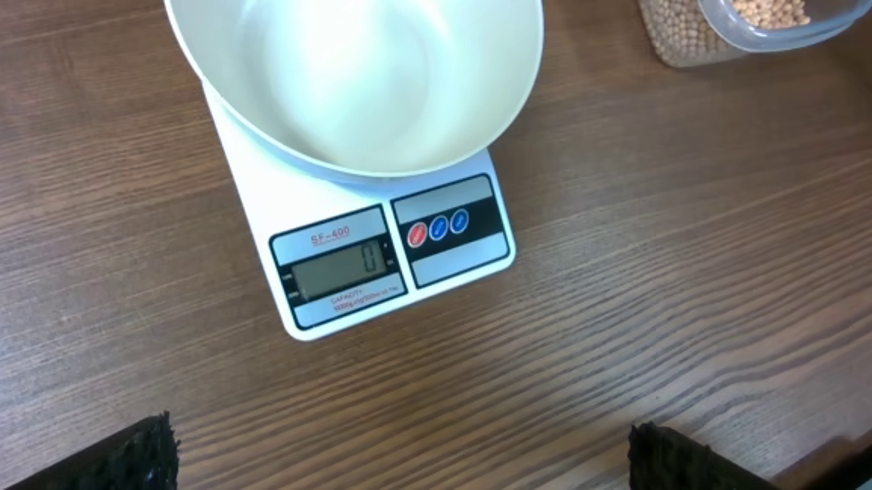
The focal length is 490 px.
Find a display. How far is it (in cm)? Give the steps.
Position in the image: (345, 266)
Edges: (297, 284), (383, 255)
Size in pixels = √((383 − 297)² + (284 − 255)²) = 91 px
True size ≈ 5.2 cm
Depth = focal length × true size ÷ size in pixels = 490 × 5.2 ÷ 91 = 28.0 cm
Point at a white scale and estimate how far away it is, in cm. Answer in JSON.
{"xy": [369, 247], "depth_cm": 28.7}
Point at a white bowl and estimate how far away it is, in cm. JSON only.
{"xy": [378, 85], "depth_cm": 27.9}
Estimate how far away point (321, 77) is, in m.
0.269
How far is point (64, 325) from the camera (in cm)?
25.5
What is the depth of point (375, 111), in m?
0.277
